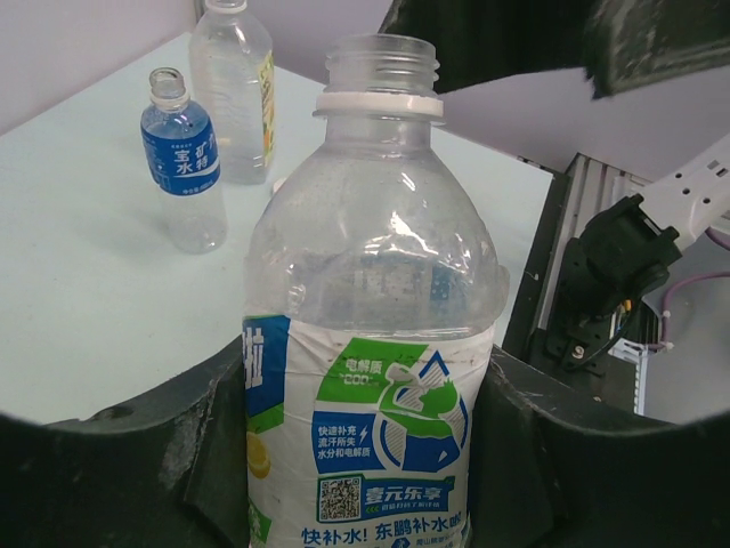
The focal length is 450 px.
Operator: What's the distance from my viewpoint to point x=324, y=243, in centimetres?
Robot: approx. 9.5 cm
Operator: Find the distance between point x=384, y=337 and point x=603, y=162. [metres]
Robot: approx. 0.774 m
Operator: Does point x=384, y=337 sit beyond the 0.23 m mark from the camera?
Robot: no
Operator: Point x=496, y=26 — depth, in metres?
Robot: approx. 0.163 m
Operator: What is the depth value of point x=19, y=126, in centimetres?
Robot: approx. 60.1 cm
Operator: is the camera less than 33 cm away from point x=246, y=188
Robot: no
